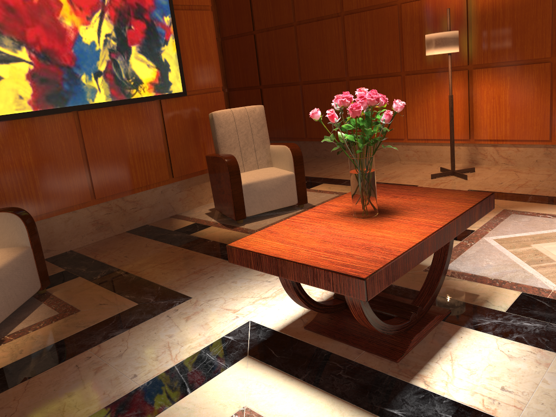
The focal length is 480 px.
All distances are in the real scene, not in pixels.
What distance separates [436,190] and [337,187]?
2546mm

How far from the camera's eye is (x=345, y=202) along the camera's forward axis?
8.37 feet

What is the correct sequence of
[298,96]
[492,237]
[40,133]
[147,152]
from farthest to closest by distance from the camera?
[298,96]
[147,152]
[40,133]
[492,237]

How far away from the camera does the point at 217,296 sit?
2.85 meters

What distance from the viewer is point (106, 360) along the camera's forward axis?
2299 mm

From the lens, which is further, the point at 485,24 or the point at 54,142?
the point at 485,24

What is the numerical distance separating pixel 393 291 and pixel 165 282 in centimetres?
145

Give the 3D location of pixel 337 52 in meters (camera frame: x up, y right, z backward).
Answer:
(1.77, 0.77, -6.24)

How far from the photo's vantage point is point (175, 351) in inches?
91.0

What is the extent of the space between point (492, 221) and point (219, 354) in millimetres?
2333

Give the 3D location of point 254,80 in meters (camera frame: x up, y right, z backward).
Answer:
(1.67, -0.36, -7.40)

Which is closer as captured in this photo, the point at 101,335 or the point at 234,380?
the point at 234,380

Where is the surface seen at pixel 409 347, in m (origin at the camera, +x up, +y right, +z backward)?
(-0.69, 0.57, -2.08)

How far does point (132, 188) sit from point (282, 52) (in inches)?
137

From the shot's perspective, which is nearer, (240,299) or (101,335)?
(101,335)

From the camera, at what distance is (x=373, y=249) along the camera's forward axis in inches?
73.2

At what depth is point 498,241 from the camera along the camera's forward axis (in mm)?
3178

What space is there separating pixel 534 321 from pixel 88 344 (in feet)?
7.12

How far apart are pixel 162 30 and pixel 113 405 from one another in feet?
11.1

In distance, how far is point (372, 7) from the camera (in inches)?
227

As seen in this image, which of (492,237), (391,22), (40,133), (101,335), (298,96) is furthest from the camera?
(298,96)

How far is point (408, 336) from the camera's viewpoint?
213 cm

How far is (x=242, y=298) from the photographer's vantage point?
278 cm
